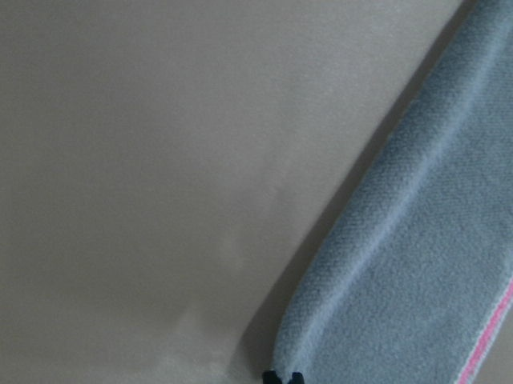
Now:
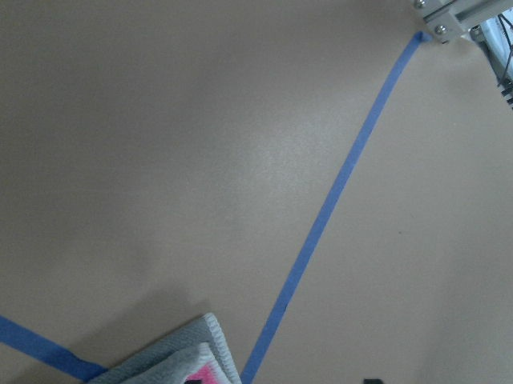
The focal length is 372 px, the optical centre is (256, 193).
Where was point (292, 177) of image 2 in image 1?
out of view
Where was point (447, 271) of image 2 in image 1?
out of view
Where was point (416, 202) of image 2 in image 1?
out of view
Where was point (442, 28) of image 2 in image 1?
out of view
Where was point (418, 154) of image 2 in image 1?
out of view
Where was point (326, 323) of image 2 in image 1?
out of view
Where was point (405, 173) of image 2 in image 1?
out of view
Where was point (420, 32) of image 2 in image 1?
out of view
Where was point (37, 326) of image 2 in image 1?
out of view
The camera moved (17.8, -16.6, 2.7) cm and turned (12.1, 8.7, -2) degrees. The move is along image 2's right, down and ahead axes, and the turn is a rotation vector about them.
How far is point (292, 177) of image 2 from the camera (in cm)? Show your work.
Same point in image 1: out of view, so can't triangulate
Estimated depth ~ 26.6 cm
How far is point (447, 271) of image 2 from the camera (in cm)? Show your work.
Same point in image 1: out of view, so can't triangulate
Estimated depth ~ 33.5 cm
